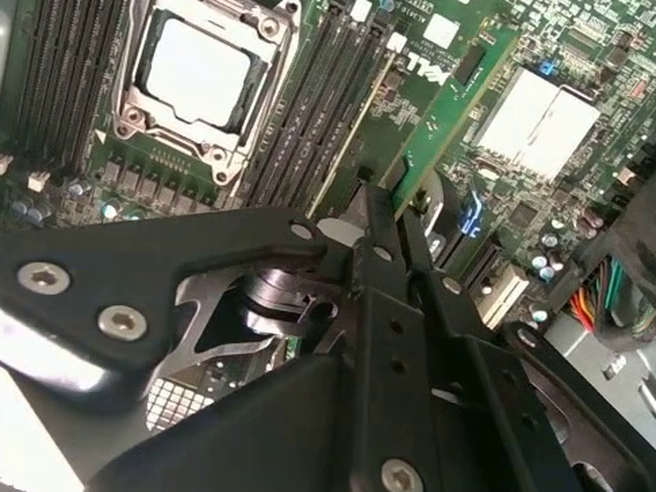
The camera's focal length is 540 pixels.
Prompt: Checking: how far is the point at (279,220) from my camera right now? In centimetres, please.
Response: approximately 11.8 centimetres

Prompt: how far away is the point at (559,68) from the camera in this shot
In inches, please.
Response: approximately 9.8 inches

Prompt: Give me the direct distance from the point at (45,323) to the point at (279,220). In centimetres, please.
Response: approximately 5.7 centimetres

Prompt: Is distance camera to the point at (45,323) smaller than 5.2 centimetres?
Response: no

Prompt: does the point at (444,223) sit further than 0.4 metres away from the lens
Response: no

